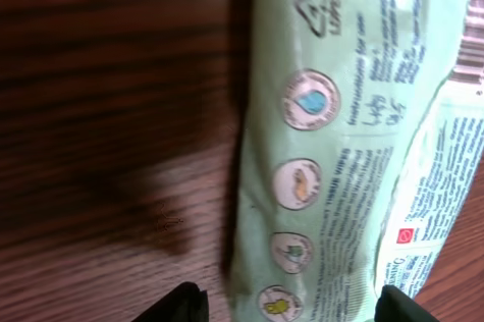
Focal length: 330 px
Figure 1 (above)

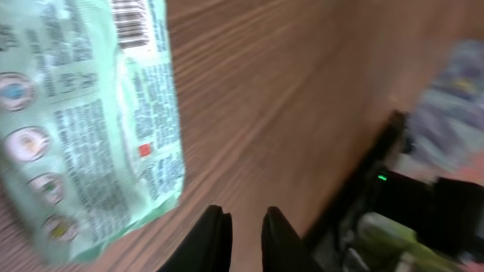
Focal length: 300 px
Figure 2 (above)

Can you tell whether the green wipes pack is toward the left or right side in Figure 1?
right
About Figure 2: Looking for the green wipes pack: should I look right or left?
left
